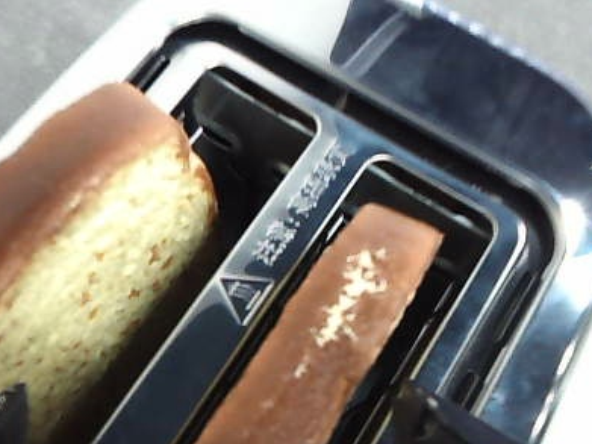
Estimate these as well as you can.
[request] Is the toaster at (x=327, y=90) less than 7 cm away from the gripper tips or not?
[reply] No
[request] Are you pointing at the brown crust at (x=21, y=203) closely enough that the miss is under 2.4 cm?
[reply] No
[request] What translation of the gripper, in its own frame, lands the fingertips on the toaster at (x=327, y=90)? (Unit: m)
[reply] Right by 0.033 m, up by 0.050 m and forward by 0.087 m
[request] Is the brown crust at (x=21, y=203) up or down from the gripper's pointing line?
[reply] Up
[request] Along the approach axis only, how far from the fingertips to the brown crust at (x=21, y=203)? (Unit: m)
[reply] ~0.014 m
